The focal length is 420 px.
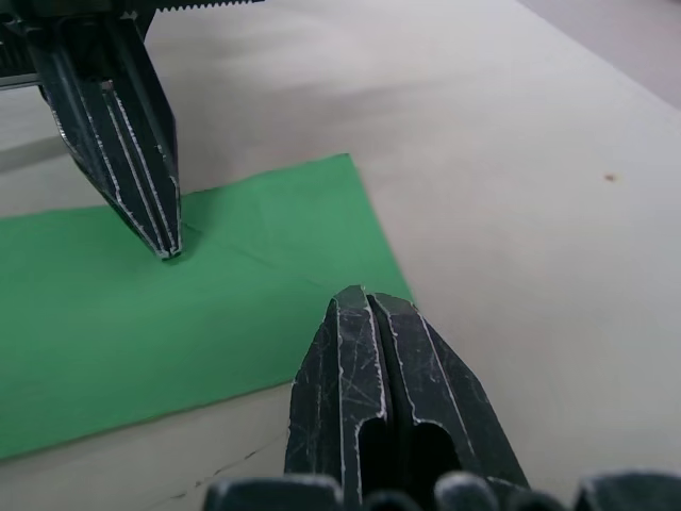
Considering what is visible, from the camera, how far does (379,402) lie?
0.200 feet

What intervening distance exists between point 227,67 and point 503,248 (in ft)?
0.476

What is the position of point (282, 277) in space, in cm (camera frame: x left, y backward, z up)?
(1.6, -11.7, -0.7)

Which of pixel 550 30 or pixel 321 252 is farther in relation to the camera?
pixel 550 30

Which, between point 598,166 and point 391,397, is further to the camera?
point 598,166

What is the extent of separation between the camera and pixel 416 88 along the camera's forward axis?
183 millimetres

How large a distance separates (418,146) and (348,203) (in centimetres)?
4.2

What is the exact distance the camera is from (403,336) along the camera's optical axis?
74mm

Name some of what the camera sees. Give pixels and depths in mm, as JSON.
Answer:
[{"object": "paper", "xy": [129, 320], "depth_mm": 106}]

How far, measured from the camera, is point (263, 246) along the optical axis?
123mm

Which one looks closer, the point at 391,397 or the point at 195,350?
the point at 391,397

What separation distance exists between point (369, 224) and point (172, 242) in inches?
2.28

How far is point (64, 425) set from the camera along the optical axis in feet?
0.296

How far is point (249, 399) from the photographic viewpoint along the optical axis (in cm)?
9.3

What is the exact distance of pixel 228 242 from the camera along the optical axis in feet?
0.407

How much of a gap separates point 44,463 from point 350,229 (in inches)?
3.65

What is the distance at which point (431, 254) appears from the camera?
0.123 m

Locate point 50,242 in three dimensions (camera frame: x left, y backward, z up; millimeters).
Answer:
(85, -120, 3)
